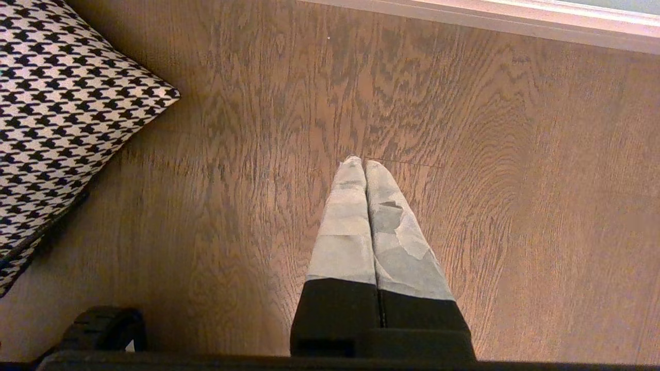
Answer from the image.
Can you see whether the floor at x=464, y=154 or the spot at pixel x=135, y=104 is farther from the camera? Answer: The floor at x=464, y=154.
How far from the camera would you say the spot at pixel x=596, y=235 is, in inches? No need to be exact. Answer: 24 in.
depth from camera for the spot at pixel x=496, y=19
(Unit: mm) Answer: 515 mm.
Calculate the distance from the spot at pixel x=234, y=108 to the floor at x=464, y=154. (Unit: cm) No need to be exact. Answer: 40 cm.
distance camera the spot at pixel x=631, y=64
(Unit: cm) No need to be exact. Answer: 56 cm.
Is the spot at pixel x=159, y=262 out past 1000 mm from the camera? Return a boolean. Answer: False
